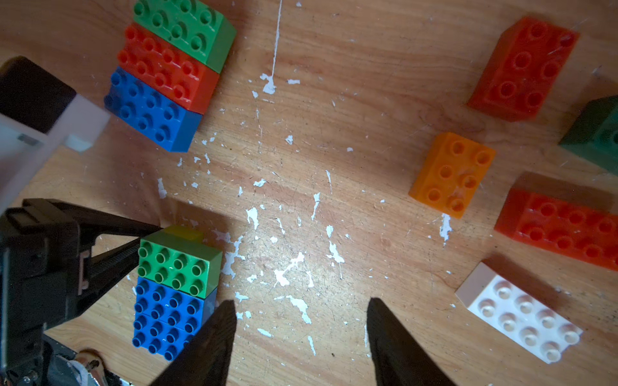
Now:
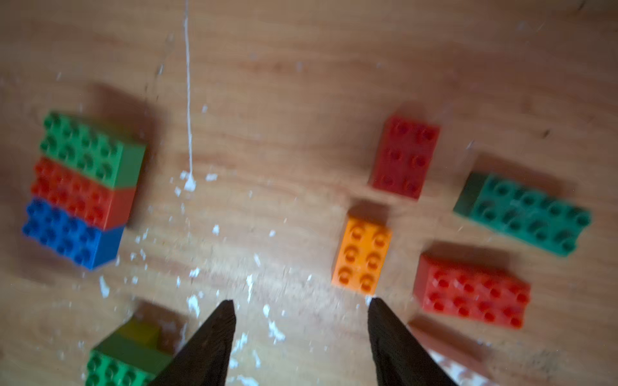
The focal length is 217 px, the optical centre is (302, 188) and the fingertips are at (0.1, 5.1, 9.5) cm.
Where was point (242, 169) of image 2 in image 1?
[328, 76]
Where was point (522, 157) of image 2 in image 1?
out of view
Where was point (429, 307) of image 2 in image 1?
[521, 238]
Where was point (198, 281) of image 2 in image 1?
[261, 193]
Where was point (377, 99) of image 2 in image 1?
[497, 8]
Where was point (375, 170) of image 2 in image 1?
[485, 84]
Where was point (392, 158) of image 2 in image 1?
[516, 66]
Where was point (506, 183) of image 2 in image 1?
out of view
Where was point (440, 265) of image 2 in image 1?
[541, 194]
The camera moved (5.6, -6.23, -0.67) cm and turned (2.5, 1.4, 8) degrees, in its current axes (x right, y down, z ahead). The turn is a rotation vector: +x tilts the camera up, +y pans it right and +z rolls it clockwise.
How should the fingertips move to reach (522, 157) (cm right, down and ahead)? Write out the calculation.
Same point in image 1: out of view, so can't triangulate
Depth by eye ≈ 15.3 cm
Right of the camera ≈ 15.6 cm
Down from the camera ≈ -2.0 cm
From the fingertips = (right, down, depth) − fingertips = (15.6, -2.0, 15.3) − (0.1, 5.1, 9.5) = (15.5, -7.1, 5.8) cm
Between the fingers? no
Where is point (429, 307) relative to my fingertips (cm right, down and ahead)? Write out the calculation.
Same point in image 1: (521, 238)
Lens distortion: small
With the camera's turn undone = (521, 238) rotated by (-2.5, -1.4, -8) degrees = (518, 216)
Parallax in y = 216 − 307 = -91 px
Pixels from centre = 216 − 188 = 28 px
Depth = (focal length × move down − pixels from centre × move ahead) / parallax = (217 × (-6.23) − 28 × (-0.67)) / (-91) = (-1351.91 − (-18.76)) / (-91) = -1333.15 / (-91) = 14.7 cm
Right of the camera ≈ 8.6 cm
Down from the camera ≈ 7.6 cm
From the fingertips = (right, down, depth) − fingertips = (8.6, 7.6, 14.7) − (0.1, 5.1, 9.5) = (8.5, 2.5, 5.2) cm
Between the fingers? no
